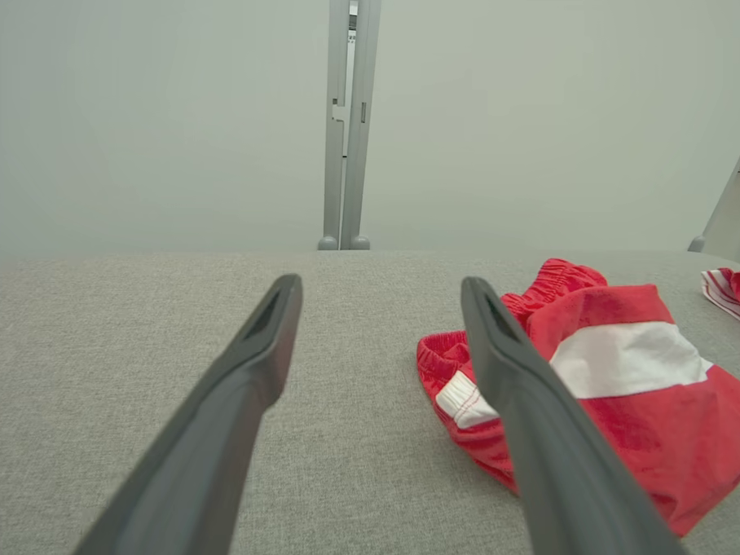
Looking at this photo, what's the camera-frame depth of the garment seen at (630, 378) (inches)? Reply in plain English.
The z-distance from the camera to the garment seen at (630, 378) is 8 in.
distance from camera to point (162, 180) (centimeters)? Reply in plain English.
The camera is separated from point (162, 180) by 69 cm.
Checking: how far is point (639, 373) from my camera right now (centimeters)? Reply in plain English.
Point (639, 373) is at a depth of 21 cm.
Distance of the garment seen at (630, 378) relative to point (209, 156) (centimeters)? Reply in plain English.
As the crow flies, point (209, 156) to the garment seen at (630, 378) is 69 cm.
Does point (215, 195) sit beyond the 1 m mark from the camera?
no
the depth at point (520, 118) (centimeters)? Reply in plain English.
The camera sees point (520, 118) at a depth of 78 cm.
